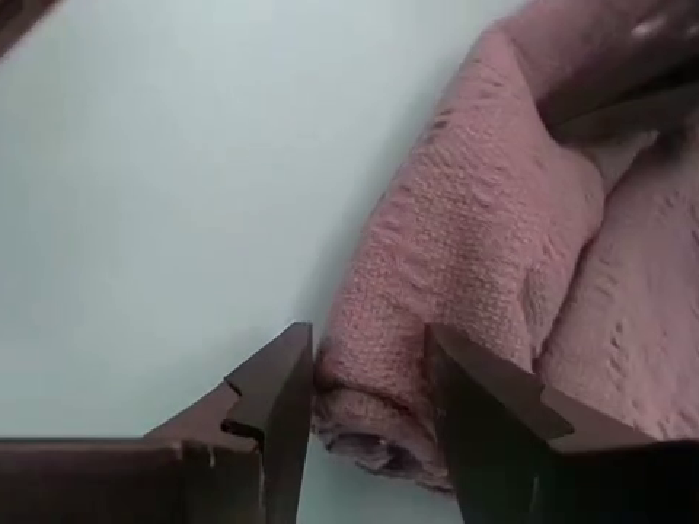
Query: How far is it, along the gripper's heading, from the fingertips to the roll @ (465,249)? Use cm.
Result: 2.7 centimetres.
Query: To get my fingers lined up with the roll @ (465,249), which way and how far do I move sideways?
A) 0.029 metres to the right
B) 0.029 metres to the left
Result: A
